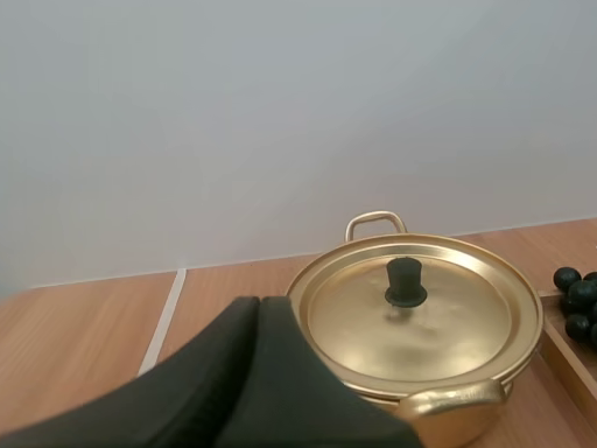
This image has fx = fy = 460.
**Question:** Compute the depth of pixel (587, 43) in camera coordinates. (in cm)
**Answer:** 42

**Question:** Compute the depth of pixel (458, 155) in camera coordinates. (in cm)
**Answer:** 48

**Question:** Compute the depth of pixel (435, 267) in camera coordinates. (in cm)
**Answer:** 34

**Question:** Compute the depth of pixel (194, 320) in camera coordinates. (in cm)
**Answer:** 44

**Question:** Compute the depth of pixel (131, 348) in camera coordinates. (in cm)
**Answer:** 42

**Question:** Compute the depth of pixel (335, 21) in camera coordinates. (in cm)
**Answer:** 41

